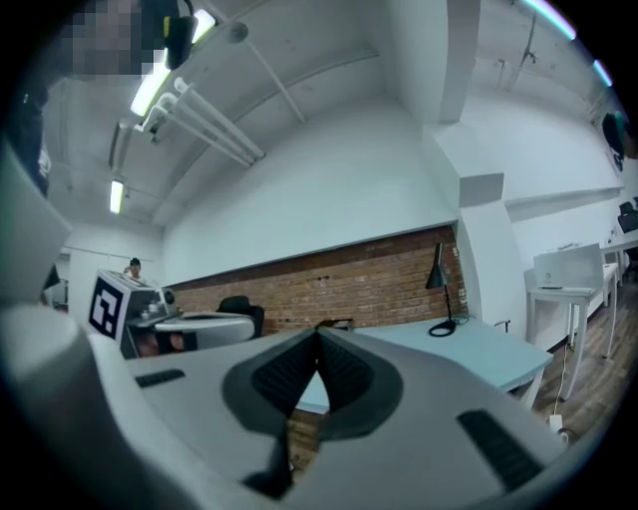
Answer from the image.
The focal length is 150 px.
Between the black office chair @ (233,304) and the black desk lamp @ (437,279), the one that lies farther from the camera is the black office chair.
